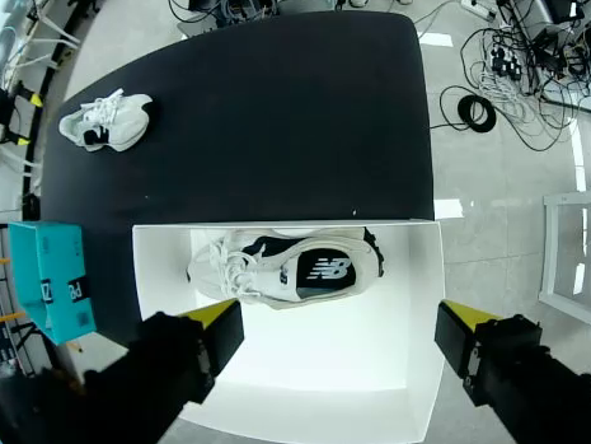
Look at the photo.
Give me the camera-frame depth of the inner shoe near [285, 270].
12.0 inches
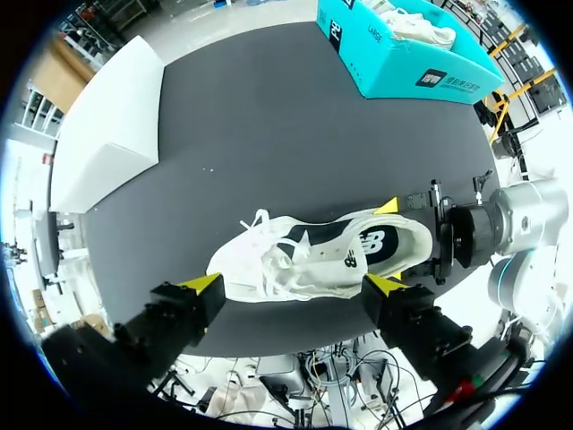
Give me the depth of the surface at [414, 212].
10.8 inches
